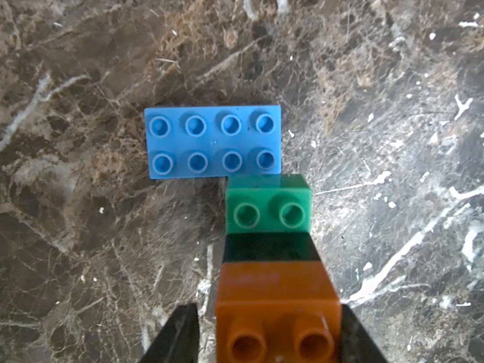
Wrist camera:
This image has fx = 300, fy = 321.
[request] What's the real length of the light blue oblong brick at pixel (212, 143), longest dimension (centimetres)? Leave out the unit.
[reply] 6.3
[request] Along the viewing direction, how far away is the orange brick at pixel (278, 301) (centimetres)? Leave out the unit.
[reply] 7.4
